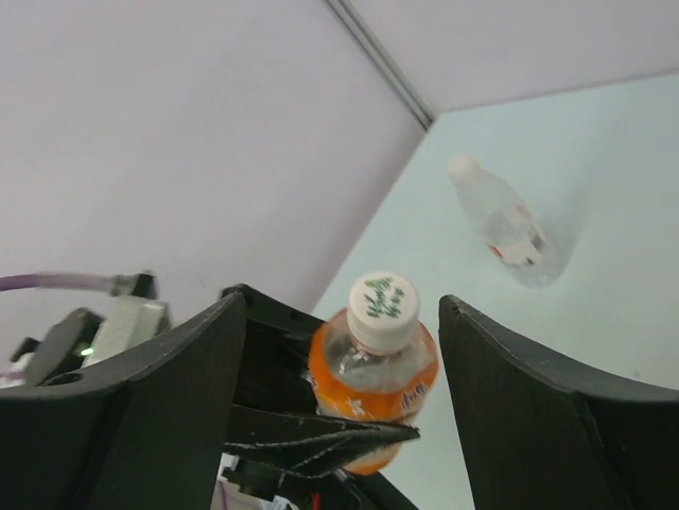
- what sideways move puts the gripper in line with the white cap at (383, 313)?
- 1.8 centimetres right
- How far forward along the gripper's pointing direction does the white cap at (383, 313) sit relative to the gripper's fingertips?
- 1.1 centimetres
- Quick one: lateral offset from the jaws to the bottle at (373, 358)?
- 1.5 centimetres right
